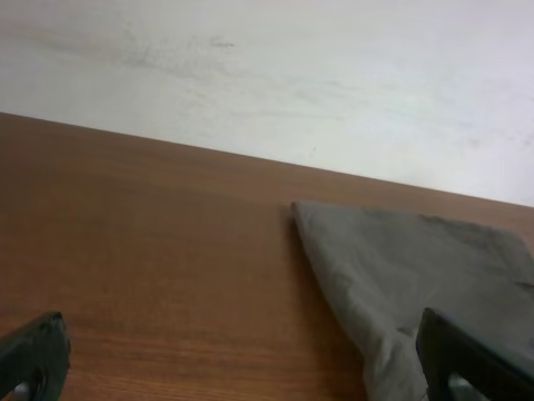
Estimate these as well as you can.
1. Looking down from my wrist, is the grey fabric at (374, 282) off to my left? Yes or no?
No.
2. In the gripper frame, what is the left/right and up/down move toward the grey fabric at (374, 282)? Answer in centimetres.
12 cm right and 14 cm down.
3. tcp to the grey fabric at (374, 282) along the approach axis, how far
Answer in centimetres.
About 20 cm.
